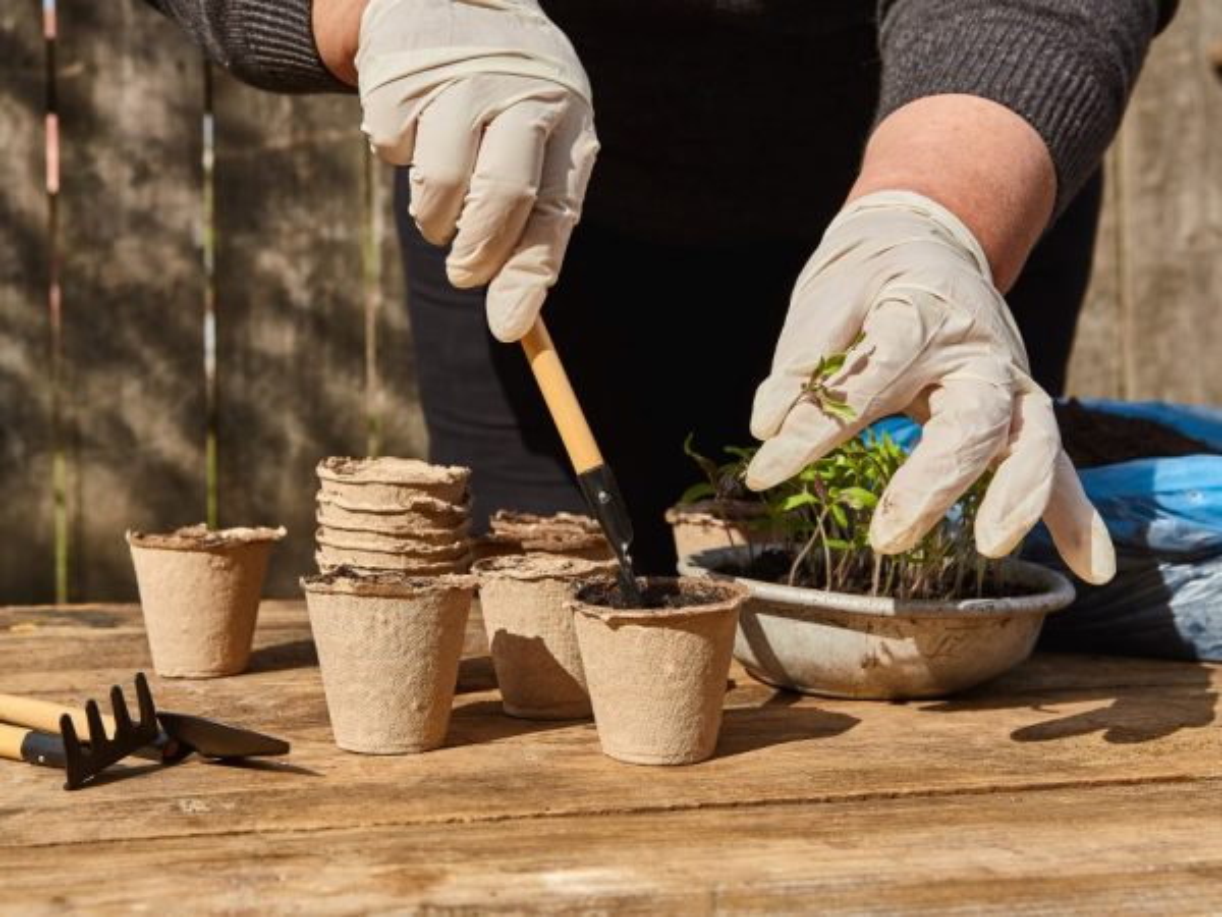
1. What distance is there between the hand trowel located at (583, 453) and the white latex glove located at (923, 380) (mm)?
148 mm
